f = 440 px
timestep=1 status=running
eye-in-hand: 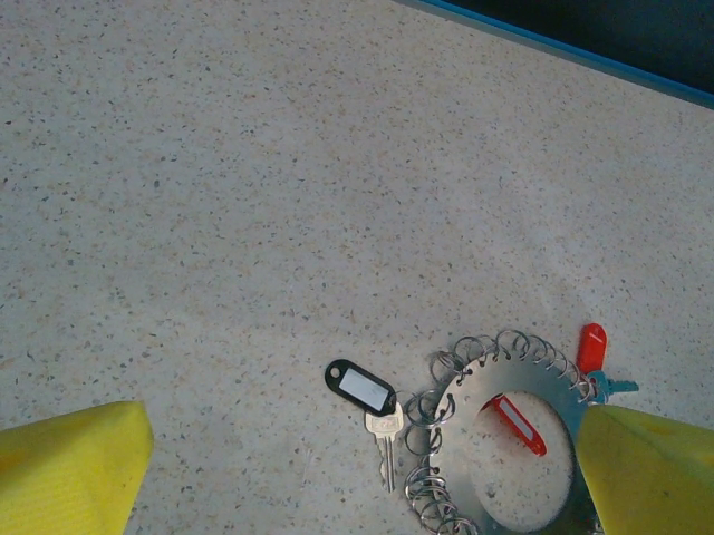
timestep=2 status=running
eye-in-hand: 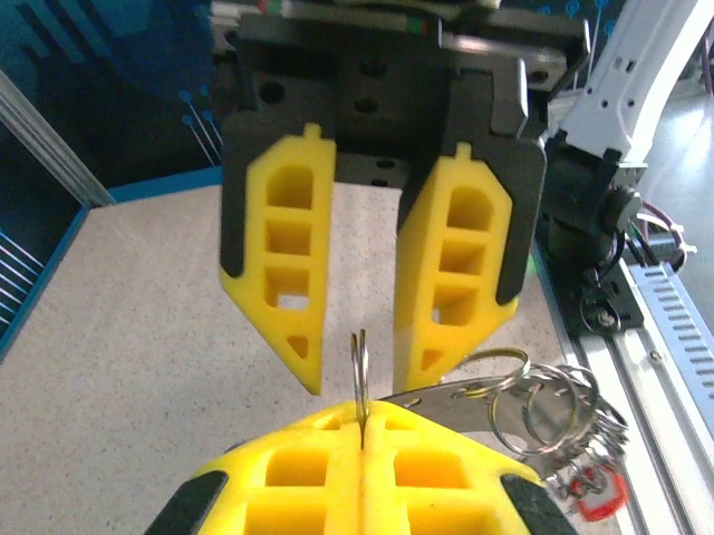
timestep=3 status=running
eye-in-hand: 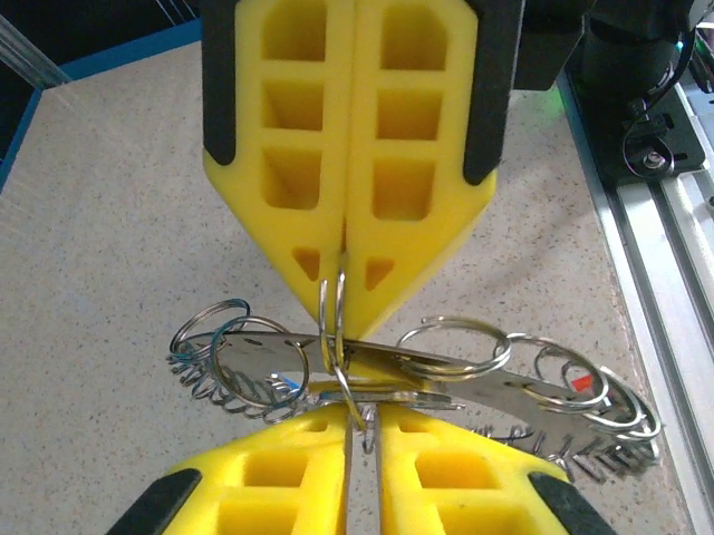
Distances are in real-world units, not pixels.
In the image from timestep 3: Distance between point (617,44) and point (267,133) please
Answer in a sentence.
It's about 34.1 cm.
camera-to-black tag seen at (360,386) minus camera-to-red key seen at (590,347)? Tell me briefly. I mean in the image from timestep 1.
Around -6.1 cm, I think.
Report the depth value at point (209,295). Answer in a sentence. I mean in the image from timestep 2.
I'd say 57.2 cm.
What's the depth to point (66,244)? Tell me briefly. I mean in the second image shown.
Estimated at 73.6 cm.
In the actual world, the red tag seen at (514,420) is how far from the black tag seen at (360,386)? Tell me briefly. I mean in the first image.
Straight line: 10.7 cm.
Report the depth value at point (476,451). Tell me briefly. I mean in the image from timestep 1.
Looks like 28.0 cm.
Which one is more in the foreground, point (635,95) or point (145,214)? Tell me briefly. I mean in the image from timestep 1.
Point (145,214), I think.
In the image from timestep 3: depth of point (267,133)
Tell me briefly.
Around 7.2 cm.
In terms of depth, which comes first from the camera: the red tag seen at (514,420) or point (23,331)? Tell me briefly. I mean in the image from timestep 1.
point (23,331)
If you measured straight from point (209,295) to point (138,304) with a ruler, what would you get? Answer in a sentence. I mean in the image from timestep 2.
I'd say 10.8 cm.
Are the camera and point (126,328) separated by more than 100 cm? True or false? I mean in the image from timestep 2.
False
